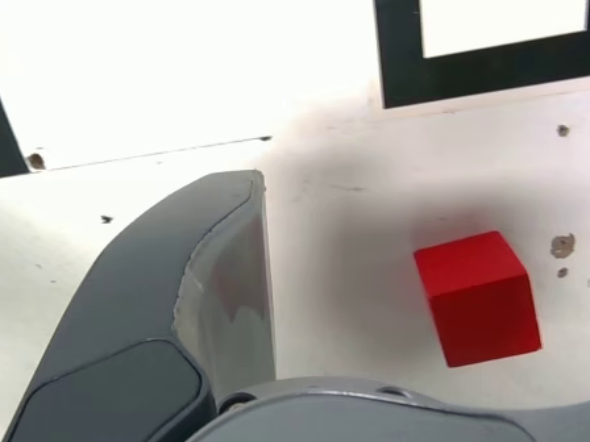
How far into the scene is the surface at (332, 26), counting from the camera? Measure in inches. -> 8.3 inches
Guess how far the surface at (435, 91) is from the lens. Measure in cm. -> 22.0 centimeters
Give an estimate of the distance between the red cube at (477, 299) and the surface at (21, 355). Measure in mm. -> 250 millimeters
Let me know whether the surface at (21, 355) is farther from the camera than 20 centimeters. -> Yep
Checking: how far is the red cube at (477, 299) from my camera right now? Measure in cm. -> 21.4 centimeters
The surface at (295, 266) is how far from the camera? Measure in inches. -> 10.1 inches
